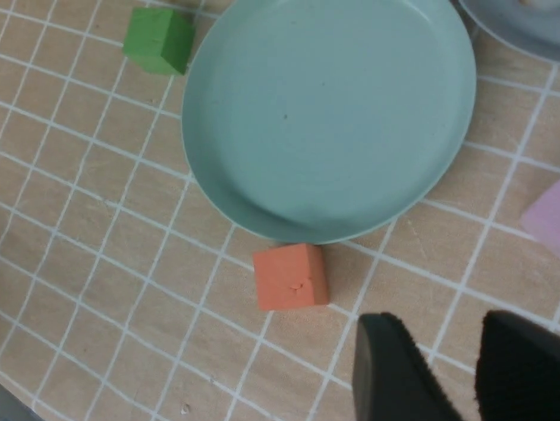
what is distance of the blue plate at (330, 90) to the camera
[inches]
Around 14.0 in.

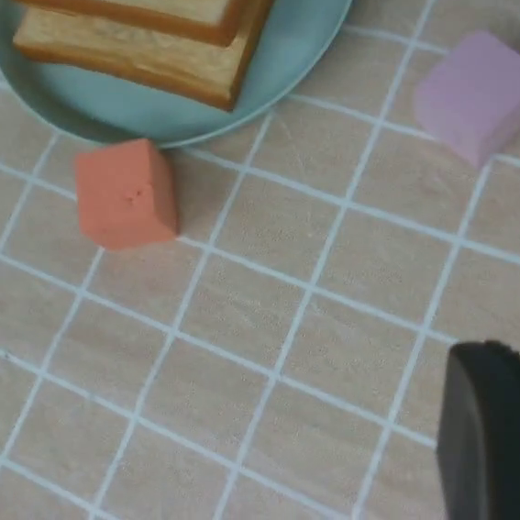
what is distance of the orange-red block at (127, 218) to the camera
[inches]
Around 13.6 in.

